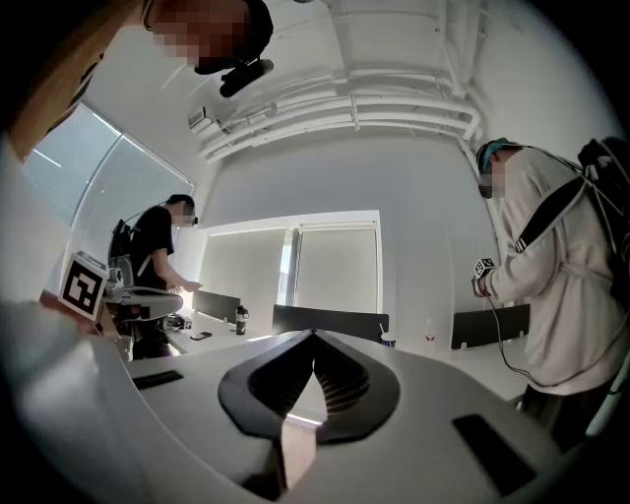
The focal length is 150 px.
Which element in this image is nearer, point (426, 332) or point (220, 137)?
point (426, 332)

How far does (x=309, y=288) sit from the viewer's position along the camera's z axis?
127.3 centimetres

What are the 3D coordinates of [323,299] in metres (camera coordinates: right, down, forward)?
(0.062, 0.373, 1.218)

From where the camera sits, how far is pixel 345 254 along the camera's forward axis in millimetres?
1275

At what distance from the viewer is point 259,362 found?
0.062 meters

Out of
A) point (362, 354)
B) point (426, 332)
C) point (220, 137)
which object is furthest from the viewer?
point (220, 137)

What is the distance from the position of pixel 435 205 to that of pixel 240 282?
1.944m

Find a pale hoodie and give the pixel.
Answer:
(560, 286)

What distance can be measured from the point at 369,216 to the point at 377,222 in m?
0.092

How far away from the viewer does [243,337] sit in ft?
2.960

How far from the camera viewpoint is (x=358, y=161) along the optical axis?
130.0cm

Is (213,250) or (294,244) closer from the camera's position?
(294,244)

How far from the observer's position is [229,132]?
1471mm

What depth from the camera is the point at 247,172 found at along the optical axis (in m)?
1.702

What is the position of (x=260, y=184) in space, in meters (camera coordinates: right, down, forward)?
(-0.634, -0.808, 1.548)

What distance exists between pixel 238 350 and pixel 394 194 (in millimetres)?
1387

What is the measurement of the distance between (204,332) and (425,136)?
2.779 metres

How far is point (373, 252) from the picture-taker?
3.989 feet
